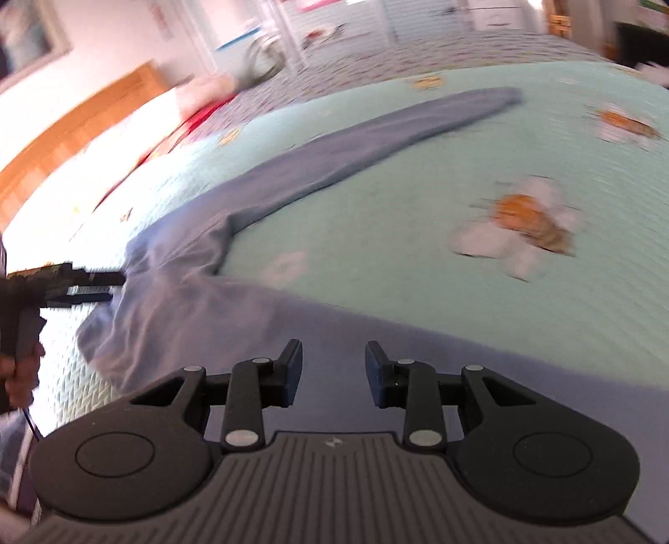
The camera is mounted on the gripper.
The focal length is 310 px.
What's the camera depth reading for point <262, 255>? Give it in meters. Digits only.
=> 0.317
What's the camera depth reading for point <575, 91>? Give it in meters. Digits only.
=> 0.348
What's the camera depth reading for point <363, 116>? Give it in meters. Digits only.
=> 0.498
